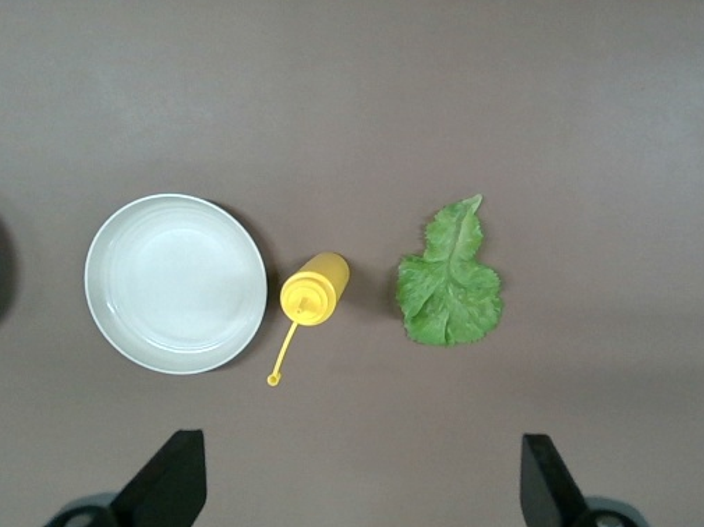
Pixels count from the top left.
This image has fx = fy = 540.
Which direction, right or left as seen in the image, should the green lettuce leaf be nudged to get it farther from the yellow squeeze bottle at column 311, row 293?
right

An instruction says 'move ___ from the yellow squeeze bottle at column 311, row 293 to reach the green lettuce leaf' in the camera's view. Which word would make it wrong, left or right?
left

